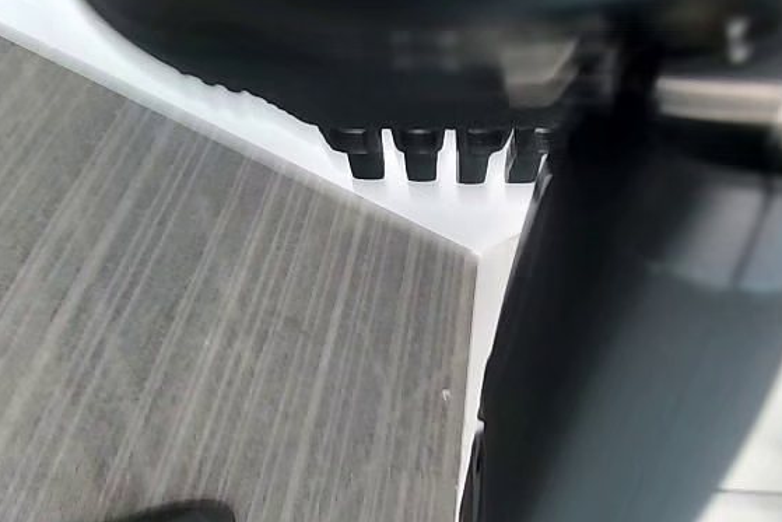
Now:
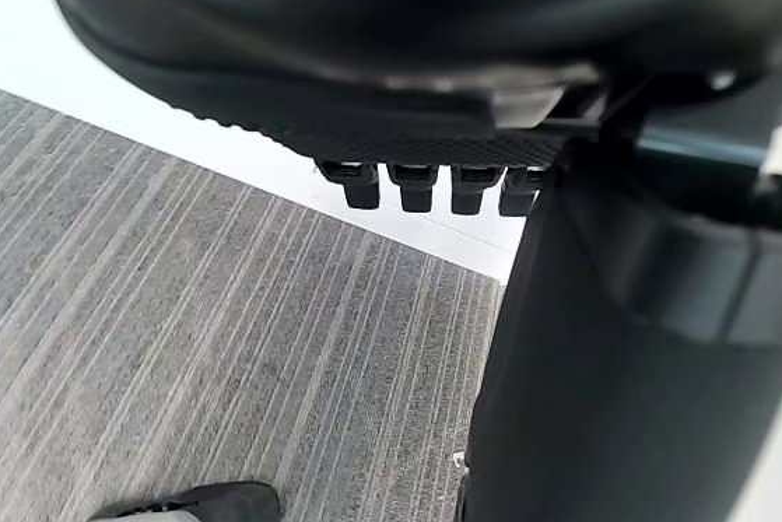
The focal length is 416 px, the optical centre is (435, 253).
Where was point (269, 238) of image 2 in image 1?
[278, 200]
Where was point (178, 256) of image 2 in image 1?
[195, 212]
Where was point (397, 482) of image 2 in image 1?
[402, 414]
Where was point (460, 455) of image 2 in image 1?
[447, 393]
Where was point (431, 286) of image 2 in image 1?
[419, 252]
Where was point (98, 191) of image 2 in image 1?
[104, 138]
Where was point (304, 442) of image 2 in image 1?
[328, 385]
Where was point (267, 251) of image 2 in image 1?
[279, 212]
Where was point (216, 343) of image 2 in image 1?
[243, 298]
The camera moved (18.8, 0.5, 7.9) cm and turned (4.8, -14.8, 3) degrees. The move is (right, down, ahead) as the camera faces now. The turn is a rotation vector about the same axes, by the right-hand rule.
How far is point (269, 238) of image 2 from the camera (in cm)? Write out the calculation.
Same point in image 1: (278, 200)
Lens distortion: small
Corrected for the turn = (278, 200) rotated by (-4.8, 14.8, -3) degrees = (391, 242)
Disparity in x = 391 - 269 = 122 px
Pixels from centre = 391 - 435 = -44 px
Depth = (focal length · move right - pixels from centre · move ahead) / disparity = (416 · 18.8 - (-44) · 7.9) / 122 = (7820.8 - (-347.6)) / 122 = 8168.4 / 122 = 67.0 cm
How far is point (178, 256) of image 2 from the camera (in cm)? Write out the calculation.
Same point in image 1: (195, 212)
Lens distortion: small
Corrected for the turn = (195, 212) rotated by (-4.8, 14.8, -3) degrees = (322, 258)
Disparity in x = 322 - 178 = 144 px
Pixels from centre = 322 - 435 = -113 px
Depth = (focal length · move right - pixels from centre · move ahead) / disparity = (416 · 18.8 - (-113) · 7.9) / 144 = (7820.8 - (-892.7)) / 144 = 8713.5 / 144 = 60.5 cm
